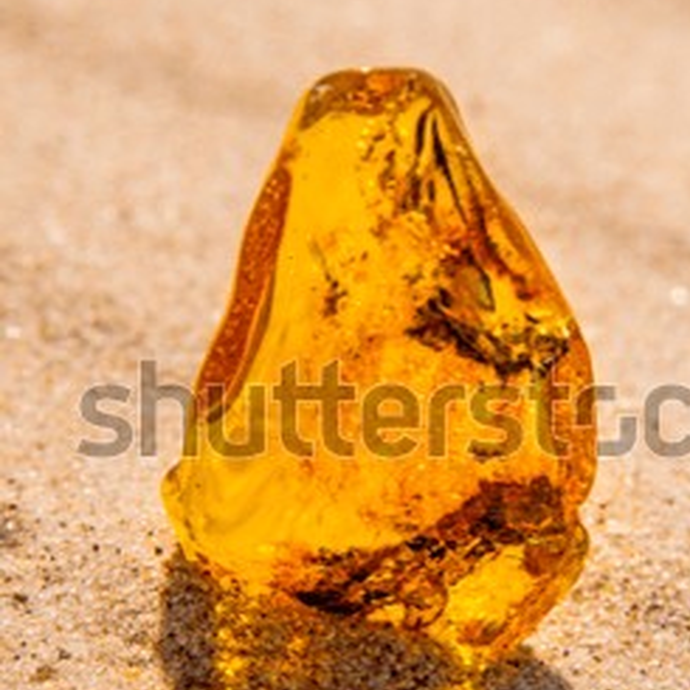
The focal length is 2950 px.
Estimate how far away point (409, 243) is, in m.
0.196
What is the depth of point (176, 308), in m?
0.249
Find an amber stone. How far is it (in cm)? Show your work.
Position in the image: (390, 387)
Endpoints: (367, 71), (412, 635)
Apparent size = √((412 − 367)² + (635 − 71)²) = 566 px
True size ≈ 3.8 cm
Distance = focal length × true size / apparent size = 2950 × 3.8 / 566 = 19.8 cm
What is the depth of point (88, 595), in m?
0.210
